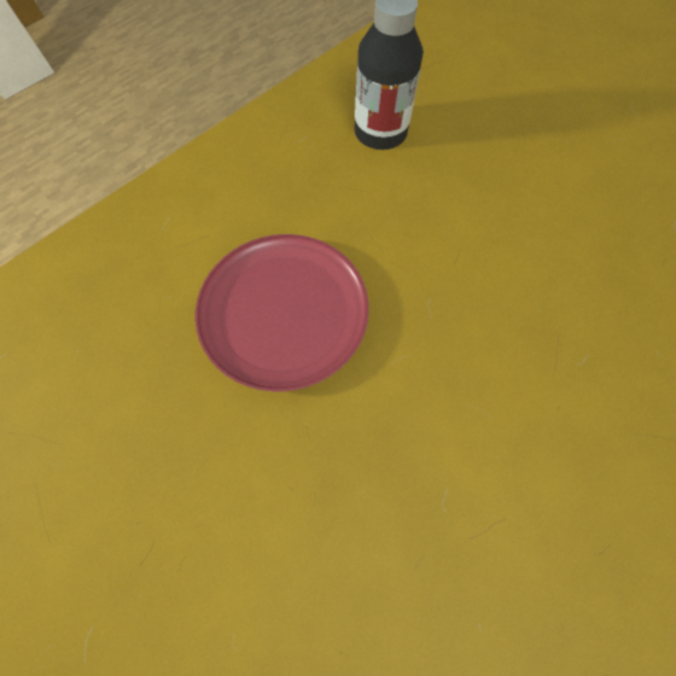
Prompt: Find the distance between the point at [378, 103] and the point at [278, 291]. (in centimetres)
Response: 18

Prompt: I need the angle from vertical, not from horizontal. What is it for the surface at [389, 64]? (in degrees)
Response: 31

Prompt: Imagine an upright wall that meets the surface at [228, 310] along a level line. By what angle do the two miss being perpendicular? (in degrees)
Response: 0

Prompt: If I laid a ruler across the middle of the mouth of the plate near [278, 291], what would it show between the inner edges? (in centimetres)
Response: 13

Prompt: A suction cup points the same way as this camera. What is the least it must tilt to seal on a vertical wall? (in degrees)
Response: 69

